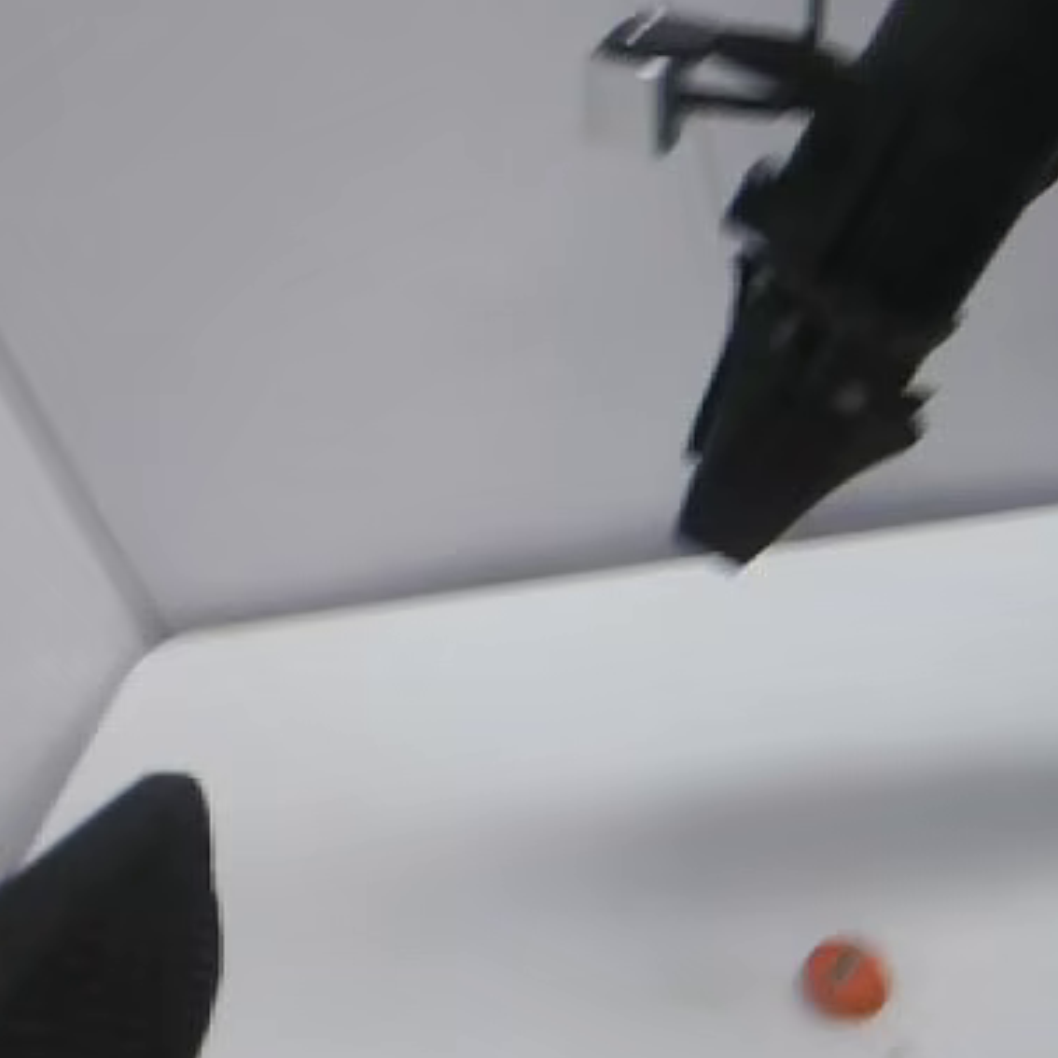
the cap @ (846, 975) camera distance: 49 centimetres
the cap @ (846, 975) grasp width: 3 centimetres
